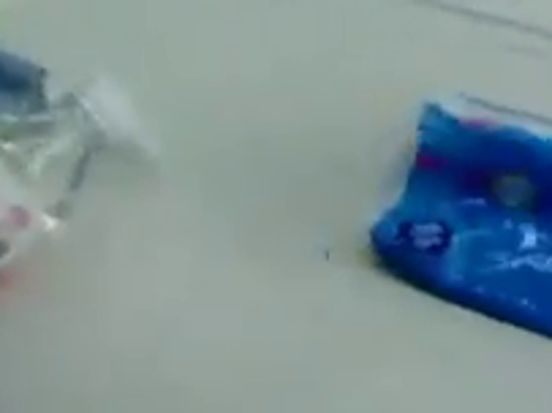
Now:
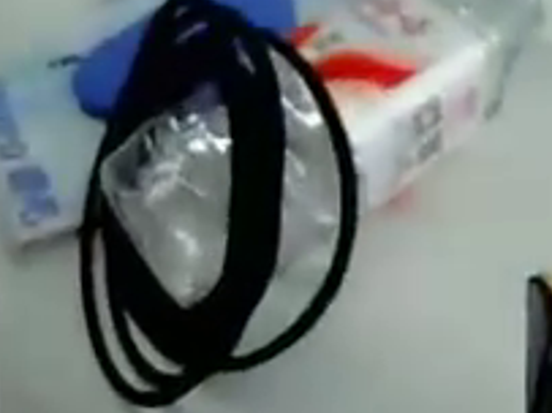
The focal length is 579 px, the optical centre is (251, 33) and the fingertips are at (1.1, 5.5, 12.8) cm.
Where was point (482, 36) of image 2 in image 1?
[22, 167]
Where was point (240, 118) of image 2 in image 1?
out of view
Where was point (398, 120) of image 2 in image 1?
out of view
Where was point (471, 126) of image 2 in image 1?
[32, 232]
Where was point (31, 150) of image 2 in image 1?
out of view
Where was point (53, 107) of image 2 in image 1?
out of view
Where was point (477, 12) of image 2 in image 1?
[21, 147]
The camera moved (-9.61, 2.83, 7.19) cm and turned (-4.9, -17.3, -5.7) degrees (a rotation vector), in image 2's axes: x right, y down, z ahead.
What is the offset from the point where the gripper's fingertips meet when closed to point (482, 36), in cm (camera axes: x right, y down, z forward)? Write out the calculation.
Same point in image 1: (22, 167)
Lens distortion: too large to triangulate
Depth ≈ 16.5 cm
Right of the camera ≈ 7.0 cm
Down from the camera ≈ 0.1 cm
From the fingertips = (right, down, depth) - fingertips = (7.0, 0.1, 16.5) - (1.1, 5.5, 12.8) = (5.9, -5.4, 3.7) cm
Between the fingers? no
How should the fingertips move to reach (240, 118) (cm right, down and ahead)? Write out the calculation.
Same point in image 1: out of view, so can't triangulate
Depth ≈ 13.7 cm
Right of the camera = (x - centre x) · depth / focal length = (240 - 251) · 13.7 / 579 = -0.3 cm
Down from the camera = (y - centre y) · depth / focal length = (118 - 33) · 13.7 / 579 = 2.0 cm
From the fingertips = (right, down, depth) - fingertips = (-0.3, 2.0, 13.7) - (1.1, 5.5, 12.8) = (-1.4, -3.5, 0.9) cm
Between the fingers? no
